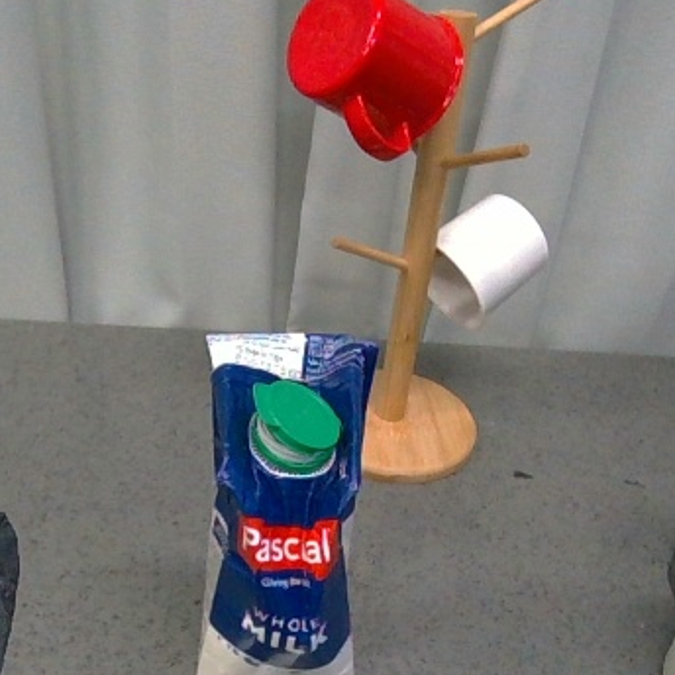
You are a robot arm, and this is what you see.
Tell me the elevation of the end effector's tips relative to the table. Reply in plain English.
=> To bring its tips level with the table, the hand must descend 10.9 in.
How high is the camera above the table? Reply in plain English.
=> The lens's height over the table is 13.7 in.
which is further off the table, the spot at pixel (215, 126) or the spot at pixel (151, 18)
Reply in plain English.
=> Of the spot at pixel (215, 126) and the spot at pixel (151, 18), the spot at pixel (151, 18) is higher.
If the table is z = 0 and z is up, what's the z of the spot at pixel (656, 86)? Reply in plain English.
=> The spot at pixel (656, 86) is 9.2 in above the table.
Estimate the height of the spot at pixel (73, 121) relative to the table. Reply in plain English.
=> Measured up from the table, the spot at pixel (73, 121) is at 6.9 in.
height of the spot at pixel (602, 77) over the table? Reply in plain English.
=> The spot at pixel (602, 77) is 9.3 in above the table.
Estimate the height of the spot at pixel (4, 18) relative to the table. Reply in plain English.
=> The spot at pixel (4, 18) is 9.9 in above the table.
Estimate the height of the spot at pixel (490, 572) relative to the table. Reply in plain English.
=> The spot at pixel (490, 572) is 0.0 in above the table.
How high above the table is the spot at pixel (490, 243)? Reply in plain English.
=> The spot at pixel (490, 243) is 6.1 in above the table.
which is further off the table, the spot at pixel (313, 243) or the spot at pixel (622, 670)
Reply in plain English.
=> The one that's higher is the spot at pixel (313, 243).
